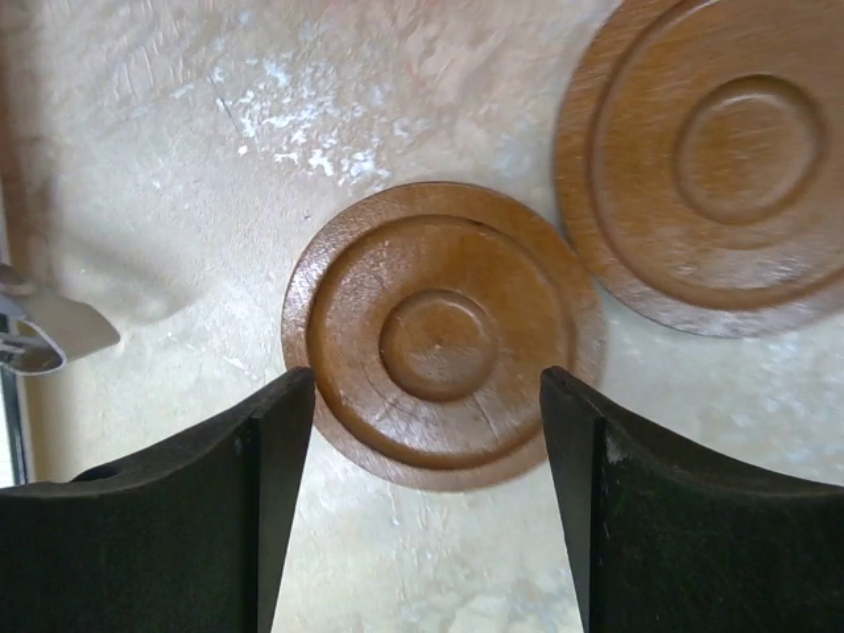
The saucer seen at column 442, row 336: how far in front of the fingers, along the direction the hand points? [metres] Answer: 0.027 m.
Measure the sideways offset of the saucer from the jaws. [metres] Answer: Right: 0.005 m.
